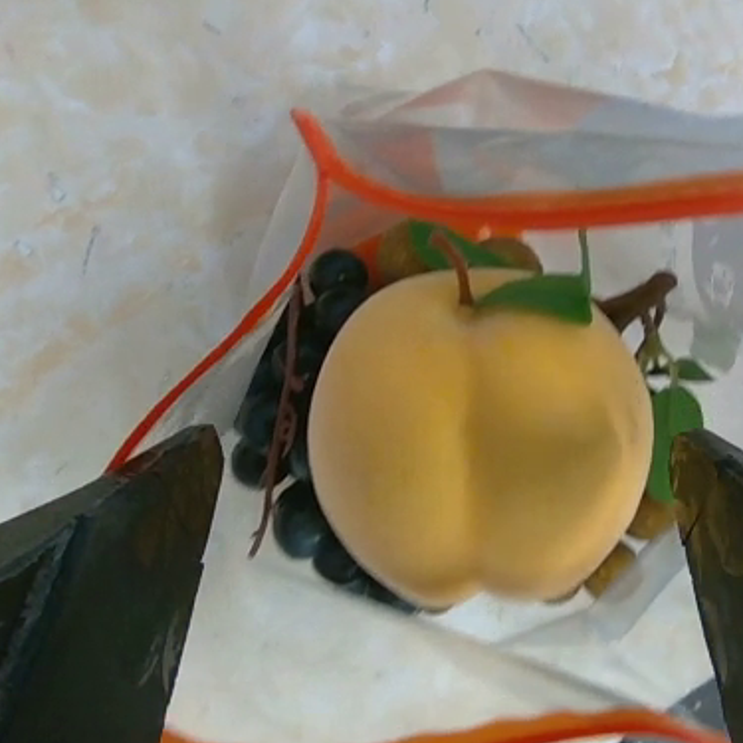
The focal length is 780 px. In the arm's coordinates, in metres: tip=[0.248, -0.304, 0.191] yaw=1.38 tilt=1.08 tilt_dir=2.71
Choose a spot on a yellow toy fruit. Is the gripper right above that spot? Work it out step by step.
Yellow toy fruit: pixel (482, 436)
Where the gripper would land: (393, 453)
Error right in the picture: about 0.019 m
Error up in the picture: about 0.004 m
Picture right, in the arm's axes = (cos(yaw), sin(yaw)) = (cos(1.38), sin(1.38)) = (0.190, 0.982)
Picture up, in the arm's axes = (-sin(yaw), cos(yaw)) = (-0.982, 0.190)
Move = error right * picture right + error up * picture up = 0.019 * (0.190, 0.982) + 0.004 * (-0.982, 0.190) = (0.000, 0.019) m
New position = tip + move = (0.248, -0.304) + (0.000, 0.019) = (0.248, -0.285) m
Length of the move = sqrt(0.000^2 + 0.019^2) = 0.019 m
Lined up (within 0.02 m)? 0.019 < 0.02, so yes
